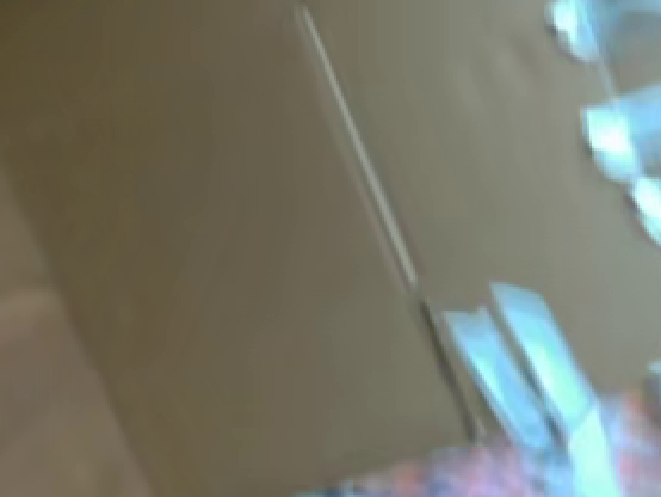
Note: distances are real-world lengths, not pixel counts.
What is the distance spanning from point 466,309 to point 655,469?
1.072ft

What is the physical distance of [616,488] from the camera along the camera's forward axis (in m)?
1.090

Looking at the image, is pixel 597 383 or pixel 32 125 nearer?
pixel 32 125

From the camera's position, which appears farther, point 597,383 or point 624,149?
point 597,383

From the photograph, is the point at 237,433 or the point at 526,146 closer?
the point at 526,146

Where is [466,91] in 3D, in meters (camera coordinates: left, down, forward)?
(-0.166, -0.195, 0.973)

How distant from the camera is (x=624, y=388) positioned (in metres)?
1.055

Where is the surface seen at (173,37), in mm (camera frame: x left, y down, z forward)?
(202, -270, 961)

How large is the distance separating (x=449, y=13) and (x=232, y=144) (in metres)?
0.314

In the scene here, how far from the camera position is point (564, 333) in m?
1.038

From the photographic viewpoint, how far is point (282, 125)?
0.983 metres

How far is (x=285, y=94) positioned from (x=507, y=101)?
0.274 meters

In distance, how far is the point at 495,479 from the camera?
42.92 inches

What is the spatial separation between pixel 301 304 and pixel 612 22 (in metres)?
0.515

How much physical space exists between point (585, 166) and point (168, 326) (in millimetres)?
571

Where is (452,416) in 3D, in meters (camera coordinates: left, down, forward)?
(-0.156, 0.219, 1.064)

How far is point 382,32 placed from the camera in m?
0.958

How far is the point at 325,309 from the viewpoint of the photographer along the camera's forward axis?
1.031m

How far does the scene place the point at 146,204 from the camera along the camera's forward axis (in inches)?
39.51

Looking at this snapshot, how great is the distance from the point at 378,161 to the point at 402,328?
0.723ft

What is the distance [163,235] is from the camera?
1.012 metres
